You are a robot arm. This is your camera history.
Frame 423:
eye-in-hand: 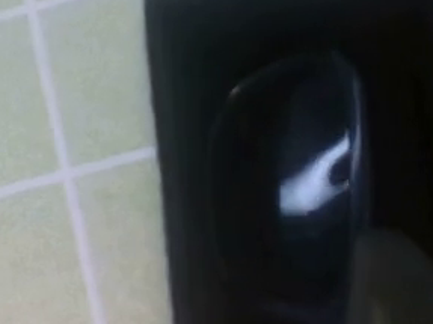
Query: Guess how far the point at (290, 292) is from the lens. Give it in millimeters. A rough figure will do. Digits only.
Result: 212
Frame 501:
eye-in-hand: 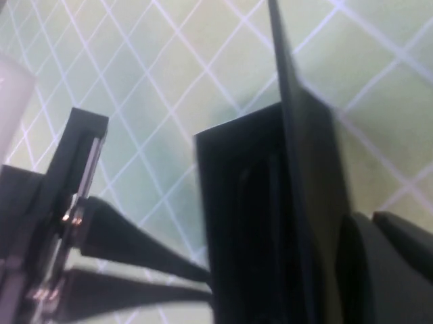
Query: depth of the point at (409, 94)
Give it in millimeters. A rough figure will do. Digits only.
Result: 231
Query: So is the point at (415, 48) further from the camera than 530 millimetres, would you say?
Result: no
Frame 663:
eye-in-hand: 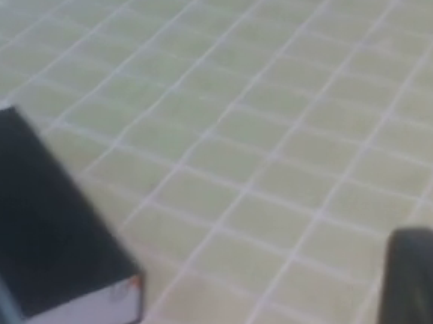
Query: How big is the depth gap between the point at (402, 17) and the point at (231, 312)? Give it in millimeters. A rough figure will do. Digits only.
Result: 291
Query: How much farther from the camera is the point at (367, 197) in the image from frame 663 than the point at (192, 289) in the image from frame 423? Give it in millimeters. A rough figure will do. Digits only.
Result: 369
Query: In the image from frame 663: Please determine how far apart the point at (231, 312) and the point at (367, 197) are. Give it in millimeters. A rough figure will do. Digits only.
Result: 135
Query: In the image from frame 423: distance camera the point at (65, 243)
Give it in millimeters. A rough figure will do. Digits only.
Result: 239
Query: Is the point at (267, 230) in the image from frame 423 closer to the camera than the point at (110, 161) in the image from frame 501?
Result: yes
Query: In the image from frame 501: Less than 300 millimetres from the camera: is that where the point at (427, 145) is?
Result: yes
